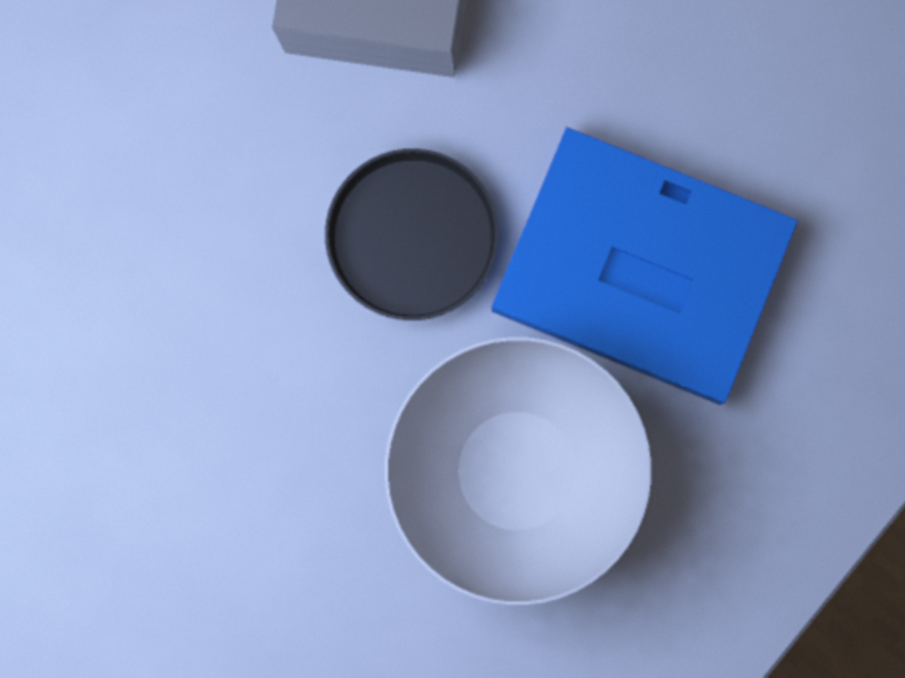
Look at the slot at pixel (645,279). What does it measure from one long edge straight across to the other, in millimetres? 17 mm.
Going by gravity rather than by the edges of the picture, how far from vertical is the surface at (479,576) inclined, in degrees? 24°.
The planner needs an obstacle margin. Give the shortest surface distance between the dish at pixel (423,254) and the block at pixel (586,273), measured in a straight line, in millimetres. 7 mm.
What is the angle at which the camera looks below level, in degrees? 85°.
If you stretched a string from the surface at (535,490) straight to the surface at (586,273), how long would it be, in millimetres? 105 mm.
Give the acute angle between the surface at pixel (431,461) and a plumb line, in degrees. 36°.
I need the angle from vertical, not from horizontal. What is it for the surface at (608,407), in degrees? 24°.
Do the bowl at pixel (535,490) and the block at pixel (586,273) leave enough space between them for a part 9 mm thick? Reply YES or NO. YES.
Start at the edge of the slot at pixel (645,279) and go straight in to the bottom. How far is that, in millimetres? 4 mm.
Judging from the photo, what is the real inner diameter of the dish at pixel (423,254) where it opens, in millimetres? 79 mm.
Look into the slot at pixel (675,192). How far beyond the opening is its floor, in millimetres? 9 mm.
